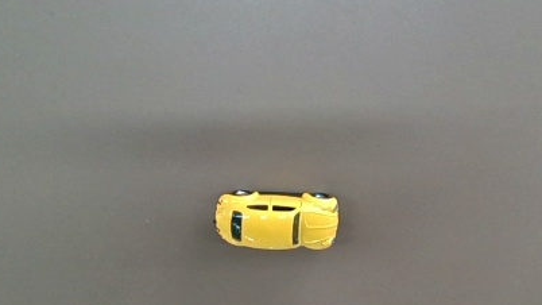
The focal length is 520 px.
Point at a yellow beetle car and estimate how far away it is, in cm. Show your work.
Pixel: (252, 219)
Opposite edges: (214, 218), (337, 222)
Apparent span = sqrt((337 - 214)^2 + (222 - 218)^2) = 123 px
Physical span ≈ 10.2 cm
Distance = focal length * physical span / apparent span = 520 * 10.2 / 123 = 43.1 cm
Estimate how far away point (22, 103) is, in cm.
42.7
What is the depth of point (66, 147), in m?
0.439
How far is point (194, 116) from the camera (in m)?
0.438
